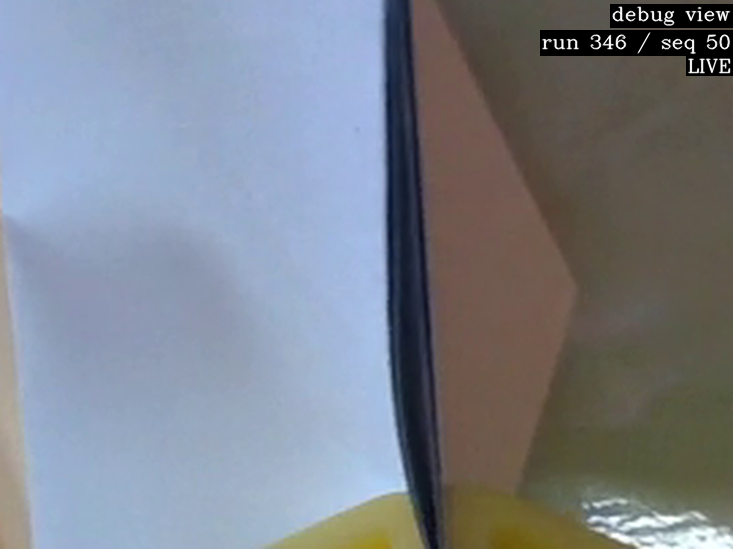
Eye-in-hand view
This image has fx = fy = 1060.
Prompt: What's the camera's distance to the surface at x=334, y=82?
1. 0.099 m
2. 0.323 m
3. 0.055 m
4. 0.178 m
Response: 1

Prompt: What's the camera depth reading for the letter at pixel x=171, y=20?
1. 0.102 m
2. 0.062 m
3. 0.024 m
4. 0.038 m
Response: 1

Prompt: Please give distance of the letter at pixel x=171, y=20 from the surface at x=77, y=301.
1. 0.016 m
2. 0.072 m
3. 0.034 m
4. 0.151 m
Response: 3

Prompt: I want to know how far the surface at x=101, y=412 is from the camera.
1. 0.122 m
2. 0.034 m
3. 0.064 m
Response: 1

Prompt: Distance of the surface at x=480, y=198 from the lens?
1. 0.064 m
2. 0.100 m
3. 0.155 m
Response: 2

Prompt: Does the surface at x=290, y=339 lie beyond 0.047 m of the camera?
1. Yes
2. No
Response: 1

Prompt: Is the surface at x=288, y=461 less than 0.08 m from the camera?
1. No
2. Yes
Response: 1

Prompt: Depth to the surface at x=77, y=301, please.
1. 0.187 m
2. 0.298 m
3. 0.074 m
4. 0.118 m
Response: 4

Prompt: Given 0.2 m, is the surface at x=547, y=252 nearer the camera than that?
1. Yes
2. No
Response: 1

